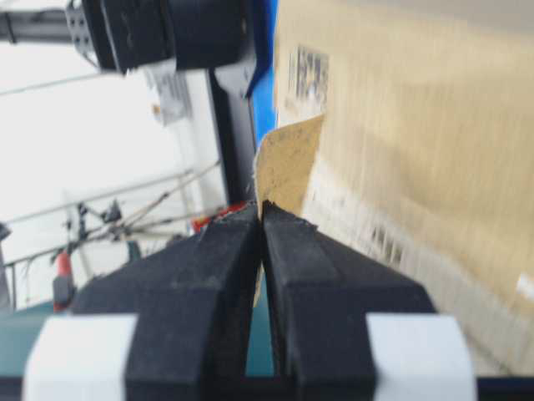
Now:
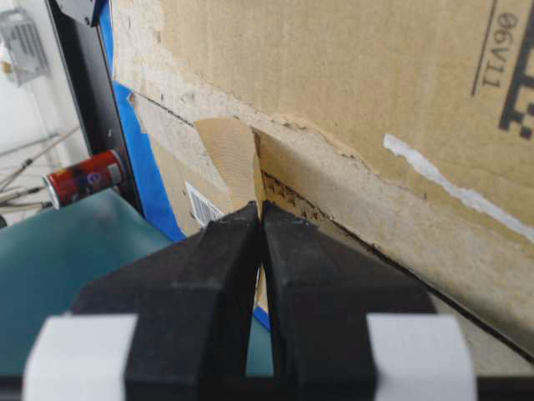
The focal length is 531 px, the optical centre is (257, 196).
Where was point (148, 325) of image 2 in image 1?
on the gripper
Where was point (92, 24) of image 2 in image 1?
[245, 98]
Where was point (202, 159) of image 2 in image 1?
hidden
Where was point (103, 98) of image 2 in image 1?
[245, 158]
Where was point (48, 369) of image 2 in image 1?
on the gripper
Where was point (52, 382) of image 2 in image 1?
on the gripper
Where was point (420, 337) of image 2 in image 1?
on the gripper
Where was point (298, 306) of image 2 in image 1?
on the gripper
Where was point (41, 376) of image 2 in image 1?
on the gripper
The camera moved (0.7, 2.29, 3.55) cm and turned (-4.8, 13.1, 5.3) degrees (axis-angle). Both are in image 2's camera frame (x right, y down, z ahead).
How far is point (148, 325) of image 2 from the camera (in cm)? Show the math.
Match in image 1: it moves with the camera, so can't triangulate
Depth ≈ 6.8 cm
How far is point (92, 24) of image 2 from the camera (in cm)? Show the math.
Match in image 1: (245, 98)
Lens distortion: small
Without the rotation = (245, 98) rotated by (4.8, -13.1, -5.3) degrees = (108, 54)
Disparity in y = 54 - 24 = 30 px
Pixels from centre = 54 - 196 = -142 px
Depth = (focal length × move down - pixels from centre × move ahead) / disparity = (531 × 2.29 - (-142) × 3.55) / 30 = (1215.99 - (-504.1)) / 30 = 1720.09 / 30 = 57.3 cm
